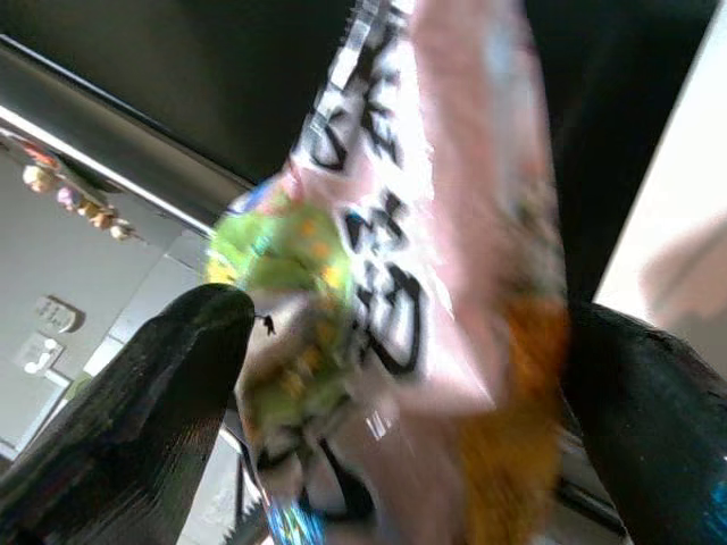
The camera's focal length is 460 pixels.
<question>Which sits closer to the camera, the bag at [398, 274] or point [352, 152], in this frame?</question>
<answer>the bag at [398, 274]</answer>
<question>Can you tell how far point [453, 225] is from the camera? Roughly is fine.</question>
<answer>7 centimeters</answer>
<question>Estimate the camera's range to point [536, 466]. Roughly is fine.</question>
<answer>8 centimeters</answer>
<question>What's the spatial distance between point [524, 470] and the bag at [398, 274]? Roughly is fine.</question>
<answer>4 centimeters</answer>
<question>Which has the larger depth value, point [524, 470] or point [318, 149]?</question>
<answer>point [318, 149]</answer>
